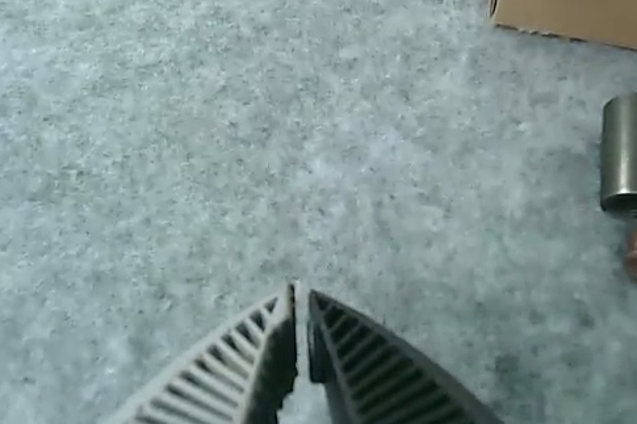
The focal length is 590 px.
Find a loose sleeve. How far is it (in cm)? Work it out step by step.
Position in the image: (633, 151)
Opposite edges: (634, 92), (634, 218)
Size in pixels = 218 − 92 = 126 px
Physical size ≈ 3.7 cm
Distance from the camera = focal length × physical size ÷ size in pixels = 590 × 3.7 ÷ 126 = 17.3 cm
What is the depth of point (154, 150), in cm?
20.2
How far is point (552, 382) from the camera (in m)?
0.17
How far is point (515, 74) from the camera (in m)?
0.20
